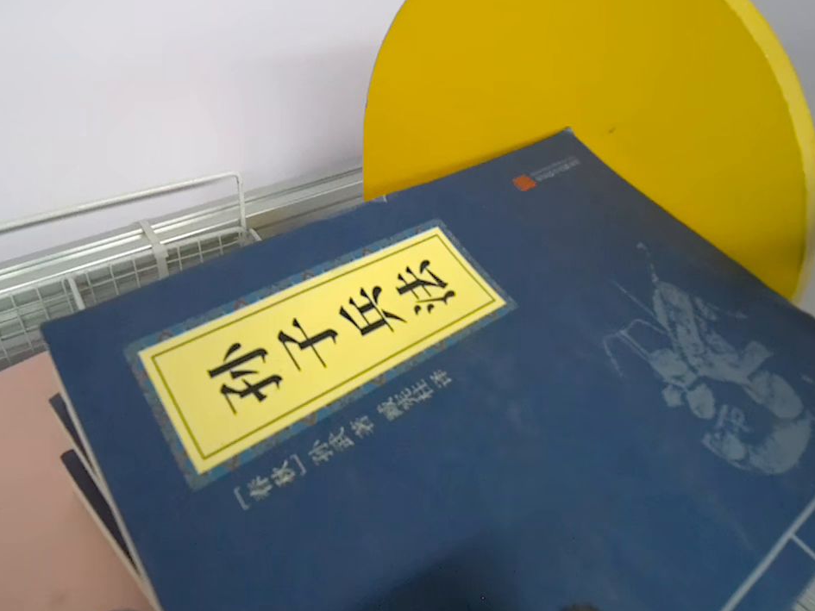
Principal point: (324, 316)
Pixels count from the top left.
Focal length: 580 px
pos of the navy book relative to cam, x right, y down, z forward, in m (0.032, 0.021, 0.136)
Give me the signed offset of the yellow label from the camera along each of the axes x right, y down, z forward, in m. (-0.022, 0.013, 0.134)
